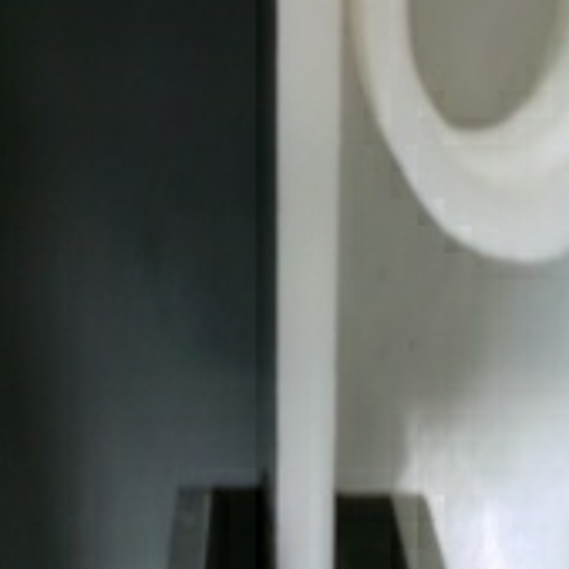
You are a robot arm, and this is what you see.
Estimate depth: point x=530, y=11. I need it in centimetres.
7.5
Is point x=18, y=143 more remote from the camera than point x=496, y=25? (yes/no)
Yes.
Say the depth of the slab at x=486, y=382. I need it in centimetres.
8.2
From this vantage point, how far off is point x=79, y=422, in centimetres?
10.8
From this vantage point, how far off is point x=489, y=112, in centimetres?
7.7
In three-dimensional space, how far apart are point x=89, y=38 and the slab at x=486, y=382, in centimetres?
7.5
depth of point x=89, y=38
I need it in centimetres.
9.5
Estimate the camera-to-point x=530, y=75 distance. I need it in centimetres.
7.6
